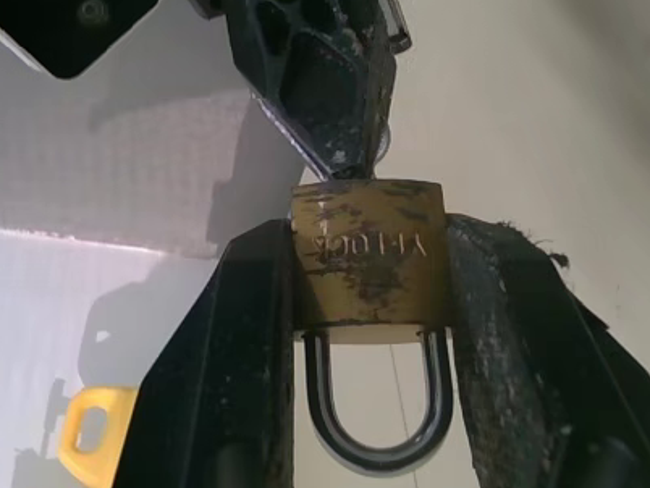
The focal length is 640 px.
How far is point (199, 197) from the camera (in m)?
0.812
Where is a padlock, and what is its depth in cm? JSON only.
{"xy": [369, 239], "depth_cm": 9.4}
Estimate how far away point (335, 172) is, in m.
0.111
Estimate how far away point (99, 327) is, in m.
0.759
